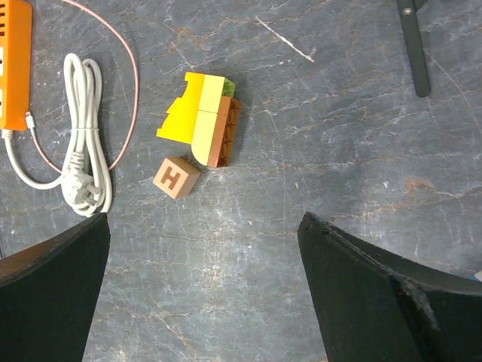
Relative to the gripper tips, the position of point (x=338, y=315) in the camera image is lower.
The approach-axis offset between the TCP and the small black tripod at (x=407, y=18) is 159 mm.
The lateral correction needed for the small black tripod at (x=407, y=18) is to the right.
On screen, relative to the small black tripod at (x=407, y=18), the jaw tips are lower.
